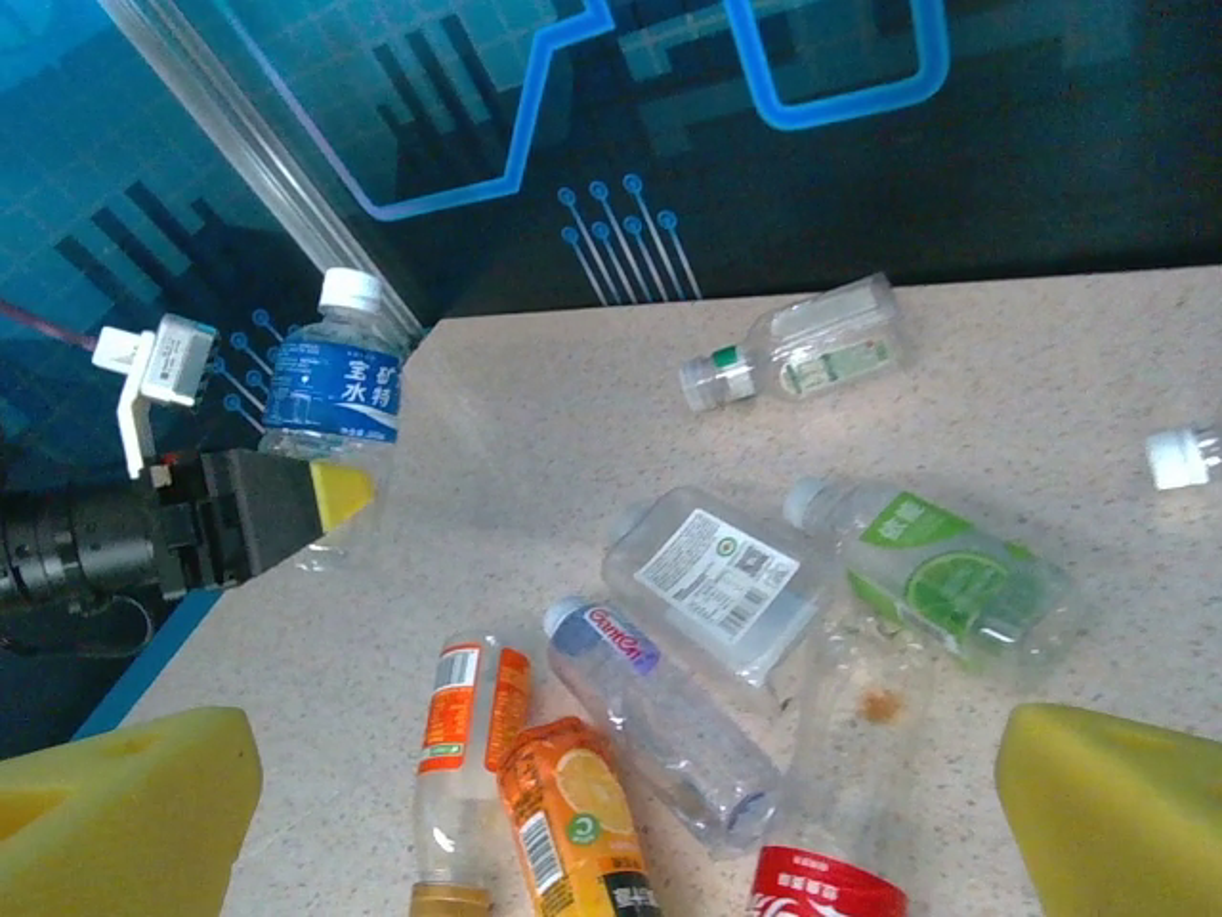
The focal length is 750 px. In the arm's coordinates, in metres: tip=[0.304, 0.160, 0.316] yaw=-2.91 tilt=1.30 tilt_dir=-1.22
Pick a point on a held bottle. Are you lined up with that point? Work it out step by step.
Held bottle: pixel (338, 392)
Spot straight below the gripper: below the picture
Offset right in the picture ≈ -0.183 m
Offset up in the picture ≈ 0.252 m
Picture right, in the arm's axes = (cos(yaw), sin(yaw)) = (cos(-2.91), sin(-2.91)) = (-0.973, -0.230)
Picture up, in the arm's axes = (-sin(yaw), cos(yaw)) = (0.230, -0.973)
Move = offset right × picture right + offset up × picture up = -0.183 × (-0.973, -0.230) + 0.252 × (0.230, -0.973) = (0.236, -0.203) m
Goal = tip + move = (0.304, 0.160) + (0.236, -0.203) = (0.540, -0.043) m
Length of the move = √(0.236² + (-0.203)²) = 0.311 m
Lined up (within 0.02 m)? 0.311 ≥ 0.02, so no
